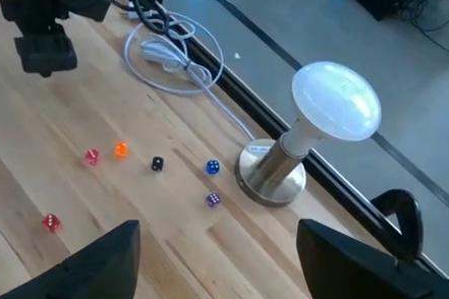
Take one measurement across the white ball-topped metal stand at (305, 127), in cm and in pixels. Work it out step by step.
True span ≈ 19.2 cm
Edge pixels: (238, 183), (364, 78)
Span in the image = √((364 − 238)² + (183 − 78)²) = 164 px
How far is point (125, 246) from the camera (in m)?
0.087
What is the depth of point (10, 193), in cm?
37.4
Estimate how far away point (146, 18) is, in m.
0.538
